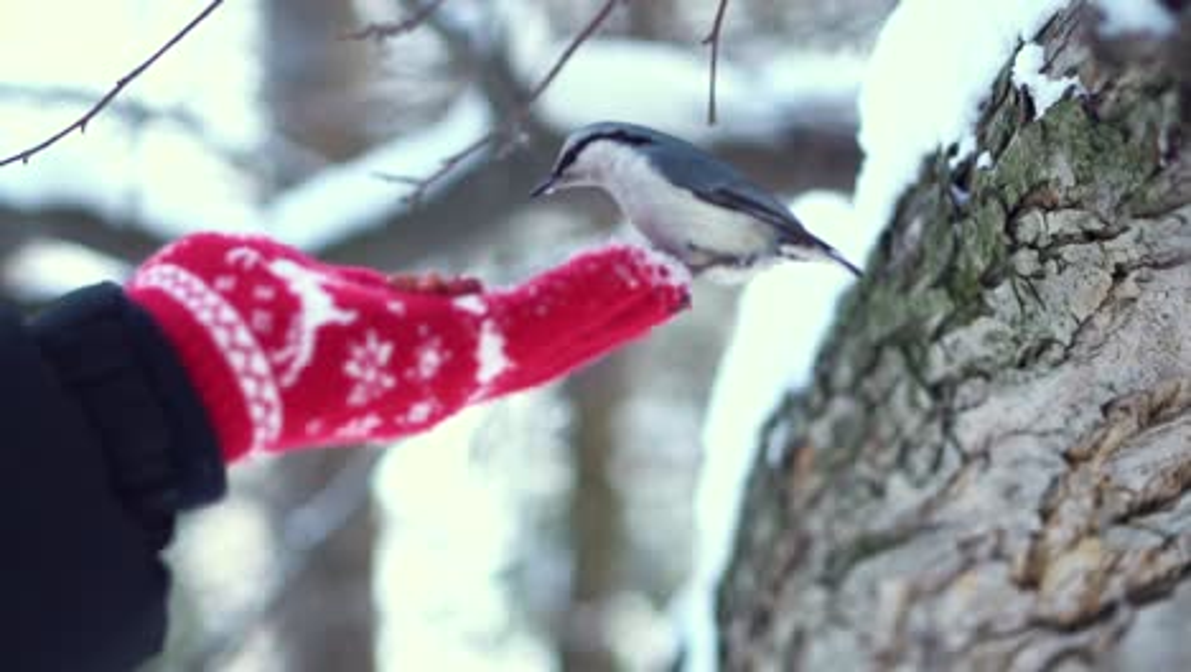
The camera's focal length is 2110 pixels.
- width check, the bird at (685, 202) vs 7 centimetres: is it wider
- No.
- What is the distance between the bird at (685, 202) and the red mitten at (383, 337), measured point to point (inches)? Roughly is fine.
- Approximately 6 inches.
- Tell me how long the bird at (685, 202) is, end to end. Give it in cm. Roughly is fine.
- It's about 13 centimetres long.
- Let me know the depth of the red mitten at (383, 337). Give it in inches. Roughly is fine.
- 34 inches, roughly.
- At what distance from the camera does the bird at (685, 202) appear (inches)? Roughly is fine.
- Somewhere near 33 inches.
